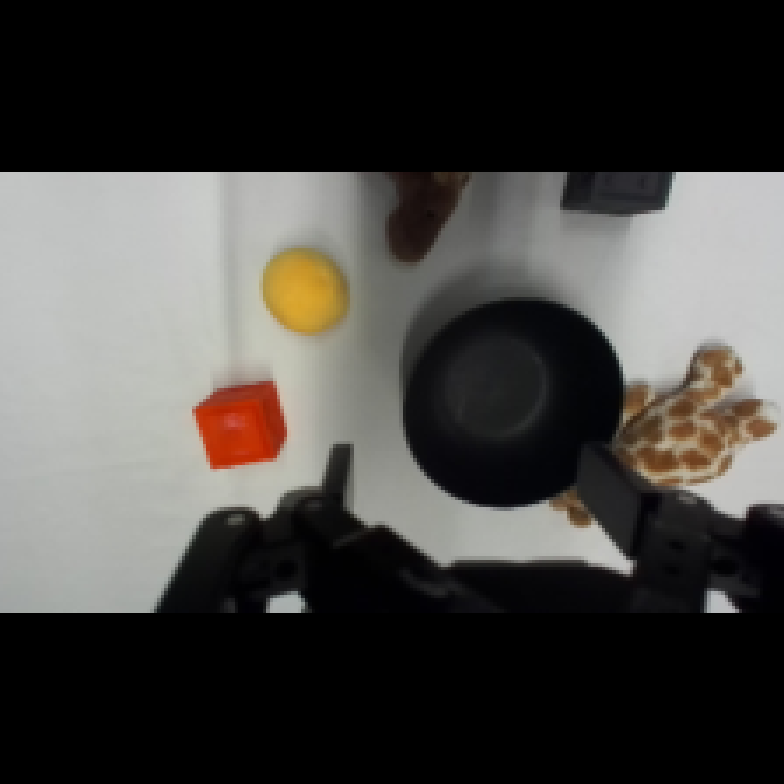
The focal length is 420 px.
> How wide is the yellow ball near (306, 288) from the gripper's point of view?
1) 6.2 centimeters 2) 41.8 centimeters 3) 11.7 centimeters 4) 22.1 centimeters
1
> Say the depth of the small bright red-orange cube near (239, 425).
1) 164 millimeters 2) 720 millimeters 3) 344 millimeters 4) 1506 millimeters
3
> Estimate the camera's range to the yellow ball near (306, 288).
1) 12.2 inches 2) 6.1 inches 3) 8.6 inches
1
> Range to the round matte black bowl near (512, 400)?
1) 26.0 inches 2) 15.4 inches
2
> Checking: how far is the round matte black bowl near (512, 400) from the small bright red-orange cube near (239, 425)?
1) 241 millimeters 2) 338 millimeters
1
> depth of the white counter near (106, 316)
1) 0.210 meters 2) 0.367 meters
2
